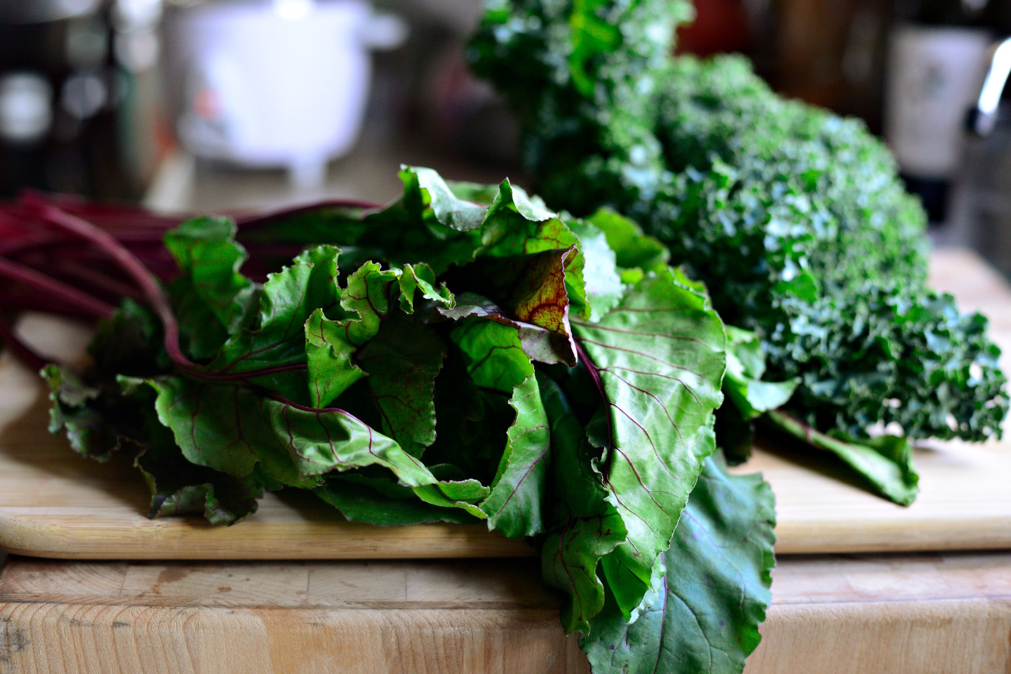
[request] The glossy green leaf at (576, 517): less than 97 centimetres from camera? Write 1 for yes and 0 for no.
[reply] 1
